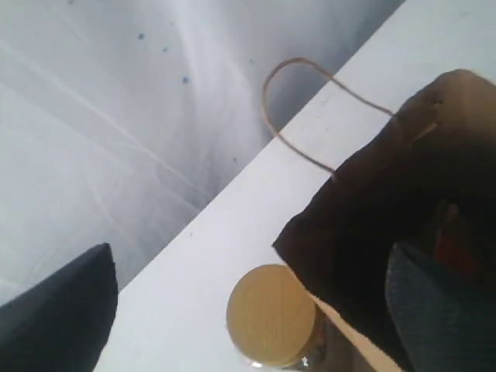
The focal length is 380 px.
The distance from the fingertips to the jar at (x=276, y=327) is 27.4 cm.
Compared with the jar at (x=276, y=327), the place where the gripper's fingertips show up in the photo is higher.
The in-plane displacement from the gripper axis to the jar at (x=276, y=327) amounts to 2.6 cm right and 19.8 cm down.
